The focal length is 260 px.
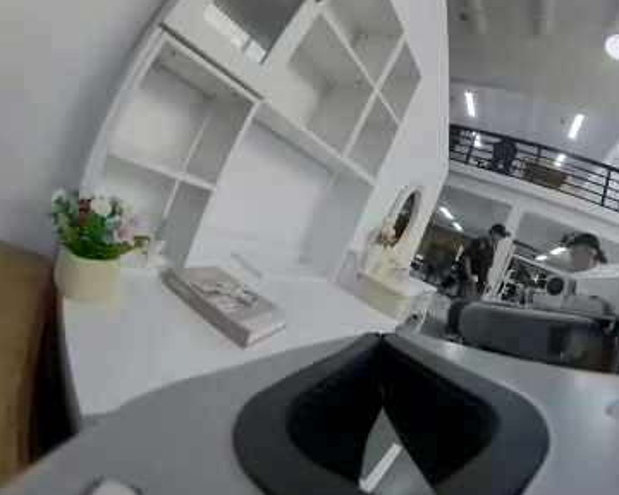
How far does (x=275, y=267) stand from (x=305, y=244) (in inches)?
12.03

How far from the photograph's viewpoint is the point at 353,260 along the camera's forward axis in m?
1.85

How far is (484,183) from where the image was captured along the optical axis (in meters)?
4.12

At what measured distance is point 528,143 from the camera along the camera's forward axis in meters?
3.79

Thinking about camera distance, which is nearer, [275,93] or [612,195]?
[275,93]

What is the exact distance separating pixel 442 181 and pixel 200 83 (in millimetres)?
2873

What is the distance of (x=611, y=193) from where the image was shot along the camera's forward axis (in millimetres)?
2618

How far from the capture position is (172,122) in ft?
2.40

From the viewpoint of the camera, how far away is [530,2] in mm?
2200

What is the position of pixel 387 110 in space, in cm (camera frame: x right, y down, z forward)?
(33.3, -62.3, 103.4)

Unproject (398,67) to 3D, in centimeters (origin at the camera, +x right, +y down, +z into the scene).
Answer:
(41.7, -93.6, 109.3)

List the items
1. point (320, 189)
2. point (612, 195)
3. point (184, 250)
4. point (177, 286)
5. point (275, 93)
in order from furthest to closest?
1. point (612, 195)
2. point (320, 189)
3. point (275, 93)
4. point (184, 250)
5. point (177, 286)

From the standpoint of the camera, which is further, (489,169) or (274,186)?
(489,169)

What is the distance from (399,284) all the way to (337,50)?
5.437 ft

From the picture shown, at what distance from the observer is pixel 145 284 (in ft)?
1.99

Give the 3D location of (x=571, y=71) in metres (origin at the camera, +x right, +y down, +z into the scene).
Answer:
(4.733, -3.283, 2.519)

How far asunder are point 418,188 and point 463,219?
3.39 m

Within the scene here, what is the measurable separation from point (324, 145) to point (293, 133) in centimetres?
11.9

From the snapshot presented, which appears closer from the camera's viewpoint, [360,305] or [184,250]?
[184,250]

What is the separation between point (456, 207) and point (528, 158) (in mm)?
1877

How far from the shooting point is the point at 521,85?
3.48m

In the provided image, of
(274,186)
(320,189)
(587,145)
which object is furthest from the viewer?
(587,145)

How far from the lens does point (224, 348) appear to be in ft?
1.72
